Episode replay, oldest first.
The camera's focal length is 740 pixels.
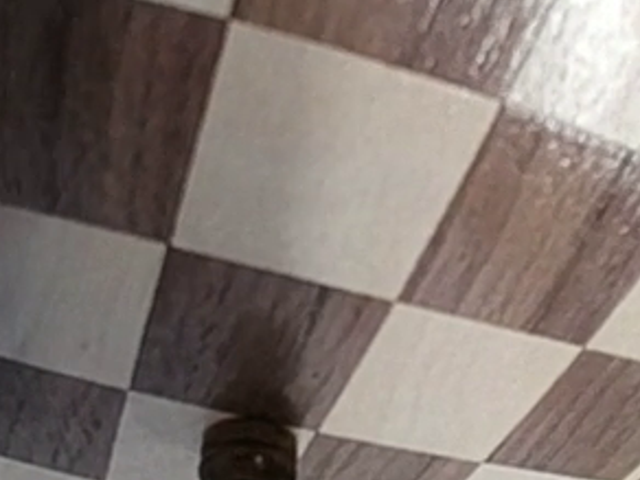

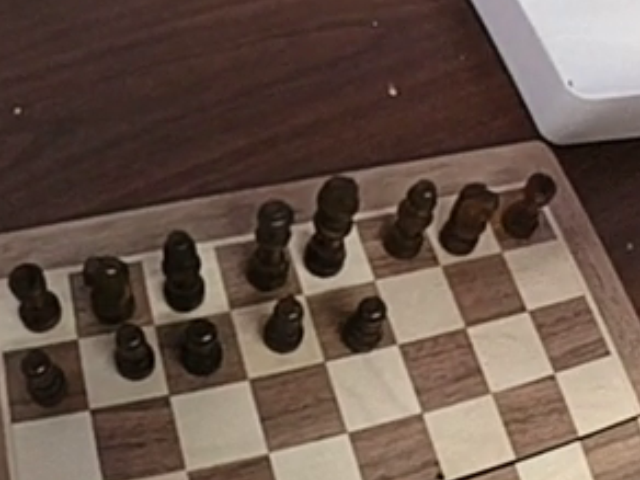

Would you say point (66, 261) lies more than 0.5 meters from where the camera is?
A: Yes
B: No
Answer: B: No
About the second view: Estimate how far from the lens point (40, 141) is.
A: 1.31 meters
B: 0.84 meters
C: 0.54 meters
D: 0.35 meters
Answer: D: 0.35 meters
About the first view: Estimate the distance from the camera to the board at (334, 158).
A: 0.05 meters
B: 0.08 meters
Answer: B: 0.08 meters
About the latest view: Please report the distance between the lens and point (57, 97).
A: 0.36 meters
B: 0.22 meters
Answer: A: 0.36 meters
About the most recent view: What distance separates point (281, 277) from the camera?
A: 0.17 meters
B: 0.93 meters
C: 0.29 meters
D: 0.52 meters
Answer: C: 0.29 meters
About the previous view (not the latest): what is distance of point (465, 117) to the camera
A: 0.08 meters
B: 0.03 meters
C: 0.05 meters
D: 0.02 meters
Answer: A: 0.08 meters
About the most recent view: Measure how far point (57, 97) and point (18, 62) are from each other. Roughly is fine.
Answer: 0.04 meters
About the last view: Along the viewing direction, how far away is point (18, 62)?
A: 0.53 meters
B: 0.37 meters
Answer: B: 0.37 meters
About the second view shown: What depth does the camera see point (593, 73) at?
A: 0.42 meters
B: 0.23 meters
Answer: A: 0.42 meters
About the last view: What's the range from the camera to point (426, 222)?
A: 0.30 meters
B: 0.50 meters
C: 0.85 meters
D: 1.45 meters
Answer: A: 0.30 meters
